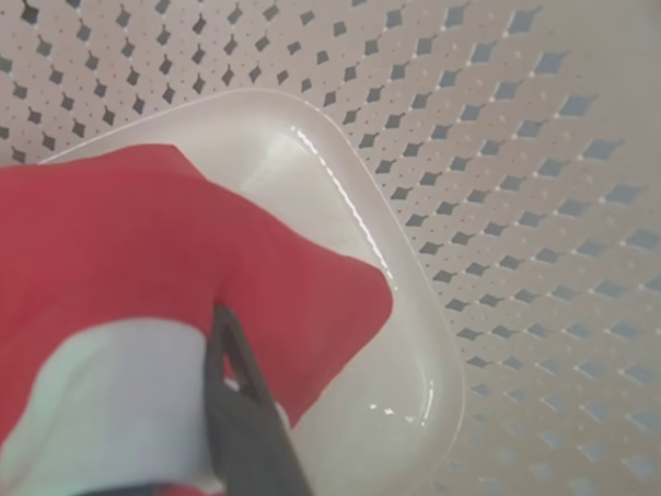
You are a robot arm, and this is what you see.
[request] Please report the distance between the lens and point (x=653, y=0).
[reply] 5.7in
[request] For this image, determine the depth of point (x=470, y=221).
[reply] 9.0in
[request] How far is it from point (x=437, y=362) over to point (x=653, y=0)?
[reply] 6.1in
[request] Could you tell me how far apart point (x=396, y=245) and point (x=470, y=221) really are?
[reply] 1.3in
